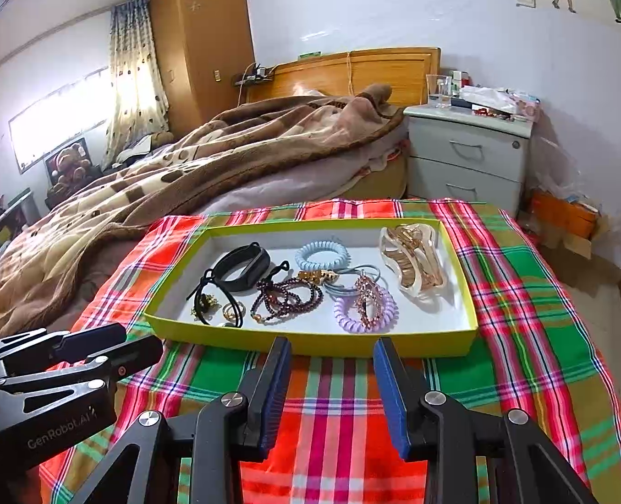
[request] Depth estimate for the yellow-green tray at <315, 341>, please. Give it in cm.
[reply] Approx. 18.9 cm
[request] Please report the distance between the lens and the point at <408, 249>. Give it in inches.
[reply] Approx. 8.9 in
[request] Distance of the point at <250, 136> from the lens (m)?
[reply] Approx. 1.039 m
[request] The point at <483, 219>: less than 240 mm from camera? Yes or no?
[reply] No
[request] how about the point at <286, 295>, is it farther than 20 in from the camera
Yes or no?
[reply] No
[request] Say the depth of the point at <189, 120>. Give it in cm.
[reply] Approx. 188.1 cm
